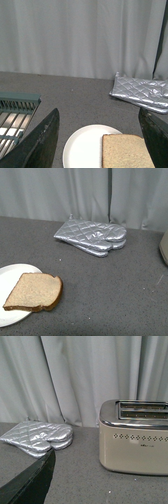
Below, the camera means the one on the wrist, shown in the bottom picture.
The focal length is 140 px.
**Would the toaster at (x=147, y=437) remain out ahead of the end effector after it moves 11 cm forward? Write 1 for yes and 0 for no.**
1

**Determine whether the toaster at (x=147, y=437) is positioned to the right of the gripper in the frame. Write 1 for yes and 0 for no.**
1

